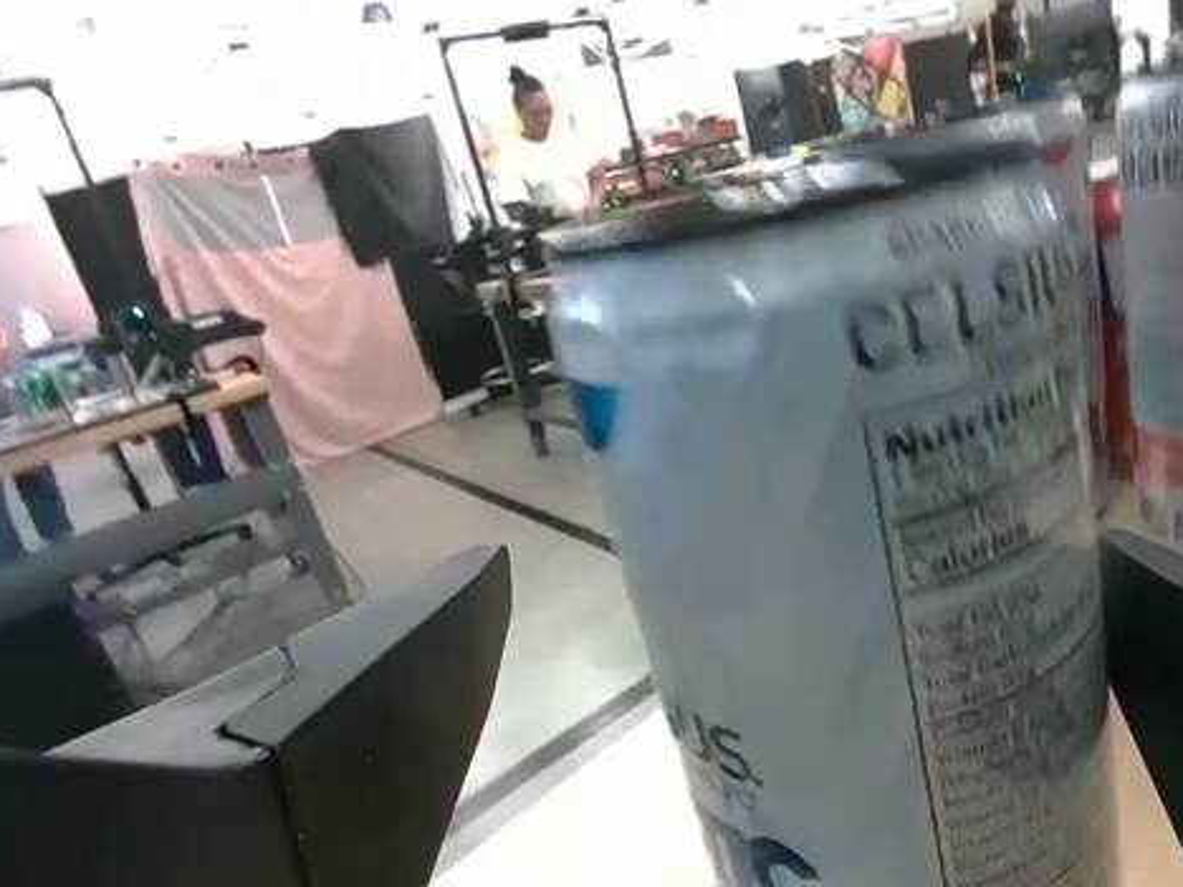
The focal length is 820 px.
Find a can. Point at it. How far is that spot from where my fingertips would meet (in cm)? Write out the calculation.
Where the fingertips would meet: pixel (783, 582), depth ≈ 11.0 cm
Can: pixel (868, 483), depth ≈ 7.2 cm
Forward = object depth - fingertip depth = 7.2 - 11.0 = -3.8 cm
Right of the fingertips ≈ 0.4 cm
Down from the fingertips ≈ -1.5 cm
Distance = √(forward² + right² + down²) = √((-3.8)² + 0.4² + (-1.5)²) = 4.1 cm
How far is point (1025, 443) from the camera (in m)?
0.074
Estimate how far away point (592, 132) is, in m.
4.189
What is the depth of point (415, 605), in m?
0.084
